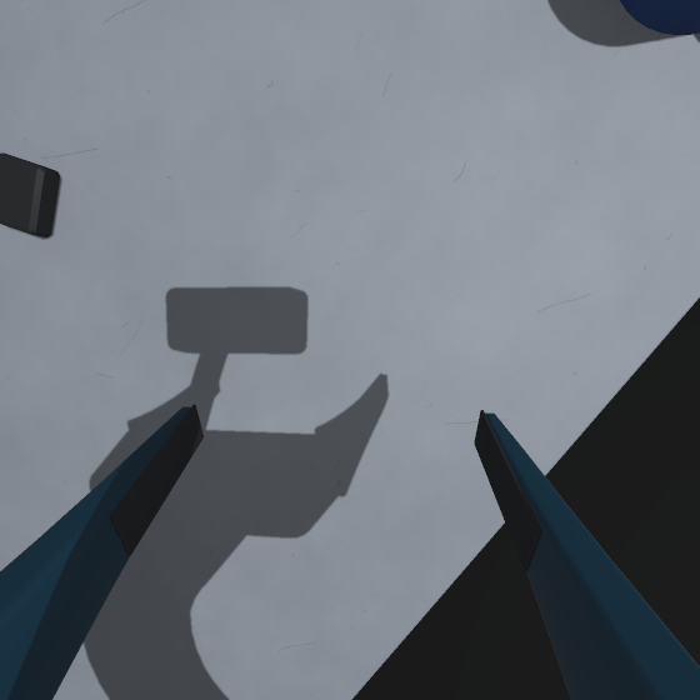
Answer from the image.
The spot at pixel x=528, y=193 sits 0.175 m from the camera.
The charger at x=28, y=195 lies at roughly 0.186 m from the camera.
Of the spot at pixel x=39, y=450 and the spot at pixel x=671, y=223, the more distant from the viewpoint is the spot at pixel x=39, y=450.
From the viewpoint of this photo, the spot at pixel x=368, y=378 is 0.198 m away.
